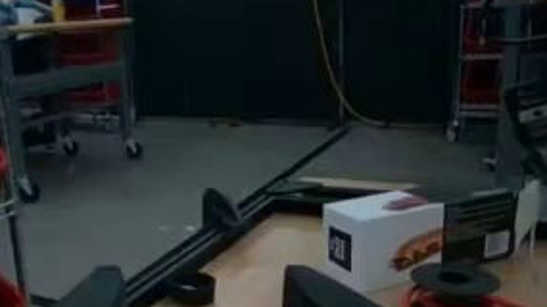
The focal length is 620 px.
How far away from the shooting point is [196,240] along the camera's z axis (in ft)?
2.301

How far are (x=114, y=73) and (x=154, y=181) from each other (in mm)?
886

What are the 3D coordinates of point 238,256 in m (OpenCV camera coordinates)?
(-0.039, 0.112, 0.678)

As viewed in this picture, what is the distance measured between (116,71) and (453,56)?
219.3cm

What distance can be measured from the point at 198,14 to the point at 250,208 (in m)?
4.222

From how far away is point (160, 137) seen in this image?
4.688m

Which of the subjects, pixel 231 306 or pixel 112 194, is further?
pixel 112 194

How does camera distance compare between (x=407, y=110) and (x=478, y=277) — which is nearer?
(x=478, y=277)

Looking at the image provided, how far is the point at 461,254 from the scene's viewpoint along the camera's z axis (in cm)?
63.2

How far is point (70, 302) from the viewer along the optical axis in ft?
0.277

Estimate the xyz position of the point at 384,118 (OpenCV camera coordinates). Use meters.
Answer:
(0.744, -0.240, 4.546)

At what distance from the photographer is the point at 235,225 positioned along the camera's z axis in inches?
28.45

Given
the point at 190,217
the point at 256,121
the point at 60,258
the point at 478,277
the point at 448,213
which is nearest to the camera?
the point at 478,277

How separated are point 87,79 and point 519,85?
351.2cm

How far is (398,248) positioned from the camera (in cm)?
59.2

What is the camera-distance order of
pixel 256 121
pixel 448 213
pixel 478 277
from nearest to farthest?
pixel 478 277 → pixel 448 213 → pixel 256 121

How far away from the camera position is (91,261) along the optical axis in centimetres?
244.9

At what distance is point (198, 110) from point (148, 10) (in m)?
0.894

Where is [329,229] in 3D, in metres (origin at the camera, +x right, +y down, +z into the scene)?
(0.050, 0.073, 0.611)

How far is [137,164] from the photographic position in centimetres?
393.7

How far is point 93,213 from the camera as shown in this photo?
301.2 cm

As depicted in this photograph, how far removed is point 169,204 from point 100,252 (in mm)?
644

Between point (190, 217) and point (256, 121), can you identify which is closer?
point (190, 217)
